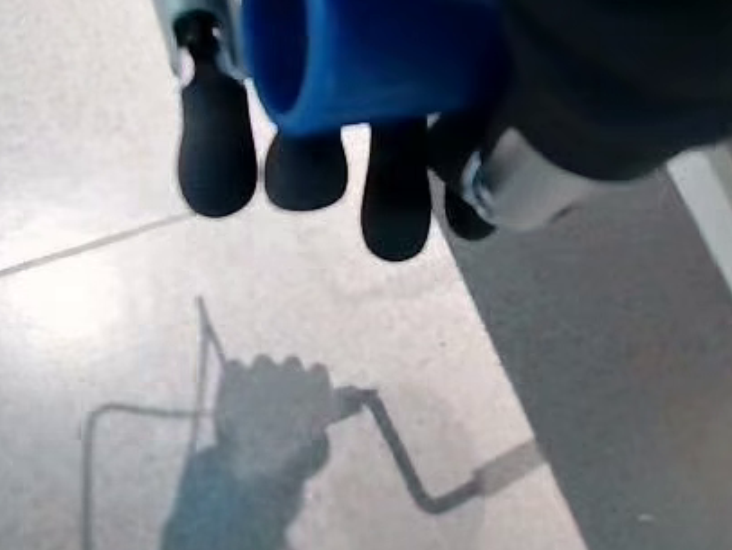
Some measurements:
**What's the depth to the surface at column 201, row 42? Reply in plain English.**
The distance between the lens and the surface at column 201, row 42 is 115 mm.

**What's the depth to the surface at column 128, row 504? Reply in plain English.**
The distance between the lens and the surface at column 128, row 504 is 386 mm.

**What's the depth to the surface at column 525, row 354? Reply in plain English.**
The distance between the lens and the surface at column 525, row 354 is 520 mm.

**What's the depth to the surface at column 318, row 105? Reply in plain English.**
The distance between the lens and the surface at column 318, row 105 is 97 mm.

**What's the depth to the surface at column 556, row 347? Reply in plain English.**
The distance between the lens and the surface at column 556, row 347 is 532 mm.

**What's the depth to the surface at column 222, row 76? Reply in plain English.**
The distance between the lens and the surface at column 222, row 76 is 118 mm.

